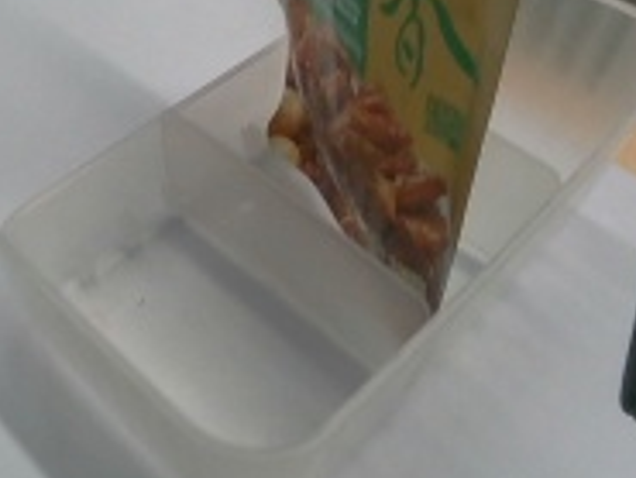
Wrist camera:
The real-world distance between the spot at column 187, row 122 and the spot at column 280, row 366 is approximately 10.1 cm.
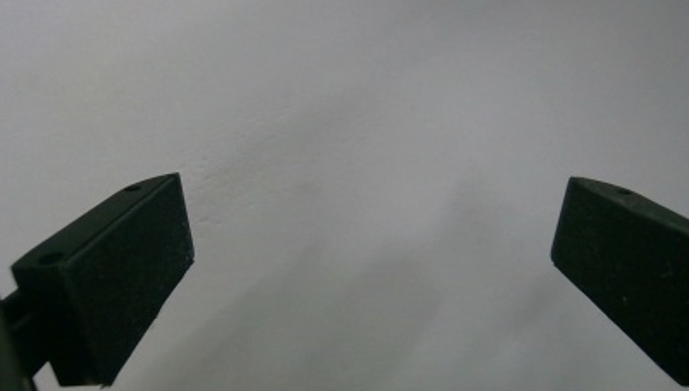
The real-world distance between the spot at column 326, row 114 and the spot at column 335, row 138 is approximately 1.3 cm.
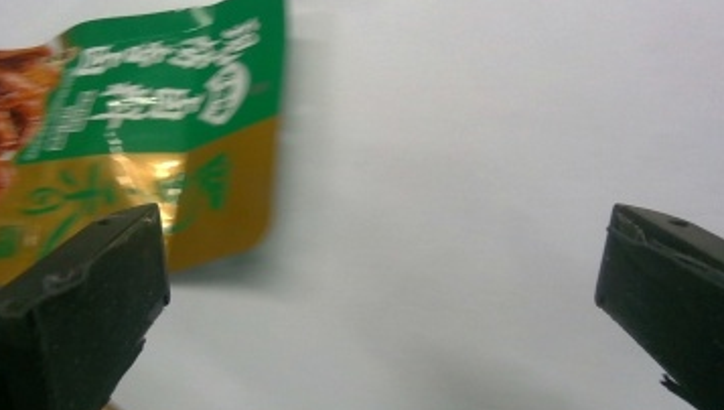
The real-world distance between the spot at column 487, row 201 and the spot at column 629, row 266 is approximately 9.6 cm.
